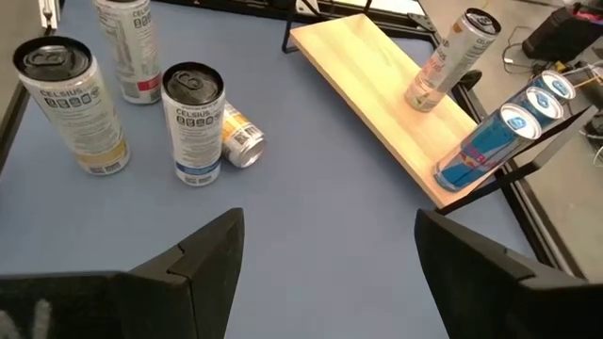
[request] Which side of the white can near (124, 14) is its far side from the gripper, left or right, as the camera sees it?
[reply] Left
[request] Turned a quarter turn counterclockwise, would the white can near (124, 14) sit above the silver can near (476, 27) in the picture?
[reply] No
